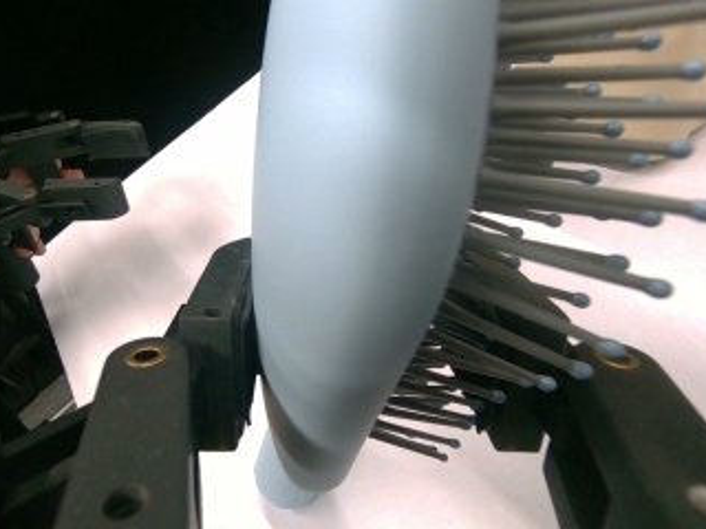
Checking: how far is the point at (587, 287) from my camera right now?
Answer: 22.5 centimeters.
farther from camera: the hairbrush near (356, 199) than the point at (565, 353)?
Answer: Nope.
